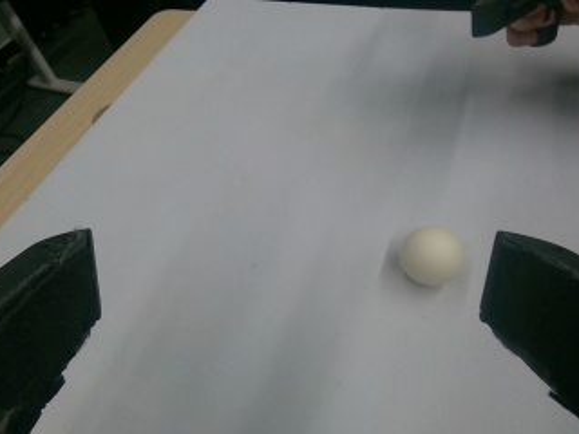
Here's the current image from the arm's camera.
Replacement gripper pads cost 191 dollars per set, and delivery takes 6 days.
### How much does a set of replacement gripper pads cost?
A set of replacement gripper pads costs 191 dollars.

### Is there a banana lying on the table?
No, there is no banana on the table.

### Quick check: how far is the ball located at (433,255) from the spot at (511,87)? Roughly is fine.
240 millimetres

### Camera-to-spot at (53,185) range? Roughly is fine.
390 millimetres

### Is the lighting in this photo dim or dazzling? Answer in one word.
Dim

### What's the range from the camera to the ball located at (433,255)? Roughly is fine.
264 millimetres

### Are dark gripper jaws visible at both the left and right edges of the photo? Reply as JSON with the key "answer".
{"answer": "yes"}

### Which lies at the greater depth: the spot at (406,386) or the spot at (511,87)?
the spot at (511,87)

